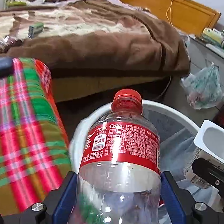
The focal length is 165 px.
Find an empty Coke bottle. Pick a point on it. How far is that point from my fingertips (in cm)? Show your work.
Where the fingertips would meet: at (119, 174), depth ≈ 13.1 cm
Empty Coke bottle: at (119, 184), depth ≈ 9.3 cm
Forward = object depth - fingertip depth = 9.3 - 13.1 = -3.8 cm
Right of the fingertips ≈ 0.0 cm
Down from the fingertips ≈ -0.4 cm
Distance = √(forward² + right² + down²) = √((-3.8)² + 0.0² + (-0.4)²) = 3.8 cm
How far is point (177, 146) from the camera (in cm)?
32.9
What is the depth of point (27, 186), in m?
0.160
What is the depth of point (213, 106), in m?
0.827
